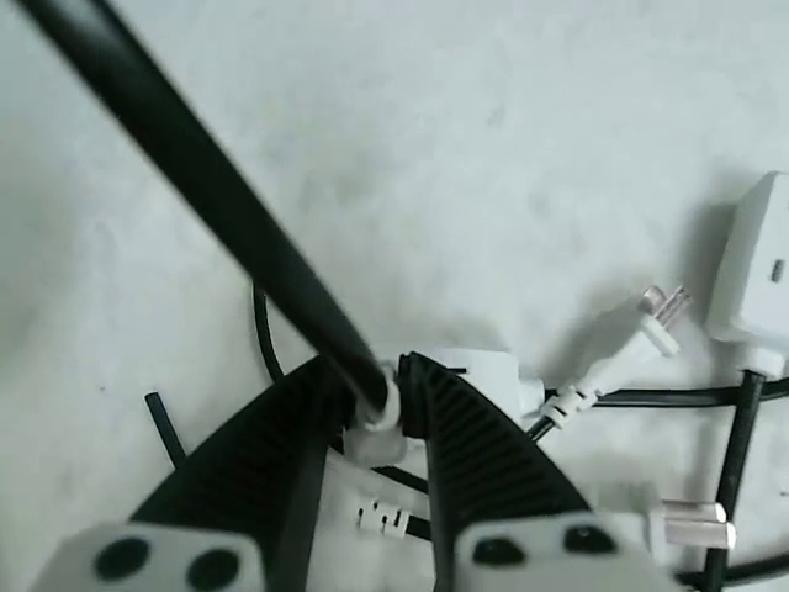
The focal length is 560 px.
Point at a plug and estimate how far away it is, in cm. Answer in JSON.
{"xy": [748, 307], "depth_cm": 15.4}
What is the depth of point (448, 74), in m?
0.219
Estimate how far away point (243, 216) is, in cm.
6.7
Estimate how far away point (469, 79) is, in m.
0.216
